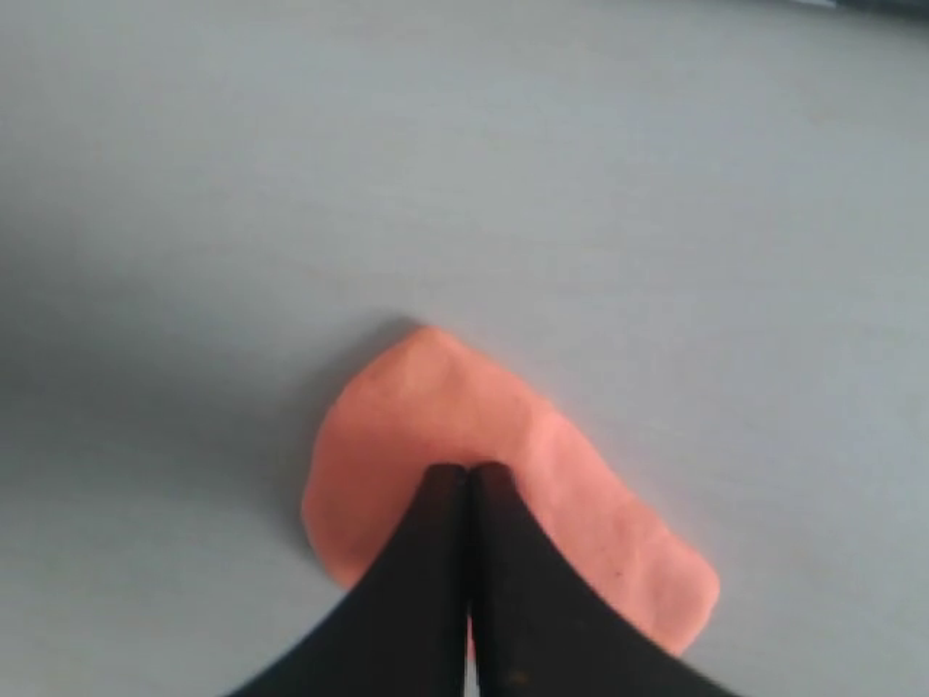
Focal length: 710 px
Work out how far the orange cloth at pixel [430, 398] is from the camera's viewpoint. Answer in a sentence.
It's roughly 10.5cm from the lens.
